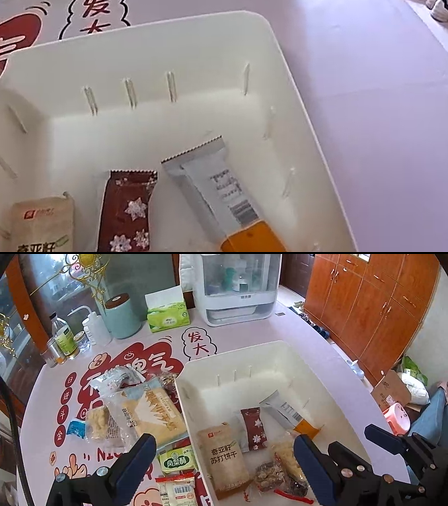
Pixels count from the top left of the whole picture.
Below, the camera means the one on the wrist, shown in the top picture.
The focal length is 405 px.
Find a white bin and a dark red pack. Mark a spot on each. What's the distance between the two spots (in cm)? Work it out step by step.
White bin: at (135, 39), depth ≈ 31.4 cm
Dark red pack: at (128, 217), depth ≈ 28.8 cm
Offset in the image plane ≈ 13.9 cm
Depth offset = 31.4 − 28.8 = 2.6 cm
Straight-line distance = √(offset in the image plane² + depth offset²) = √(13.9² + 2.6²) = 14.1 cm
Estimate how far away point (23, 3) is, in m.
0.510
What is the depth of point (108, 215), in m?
0.287
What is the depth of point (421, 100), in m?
0.364
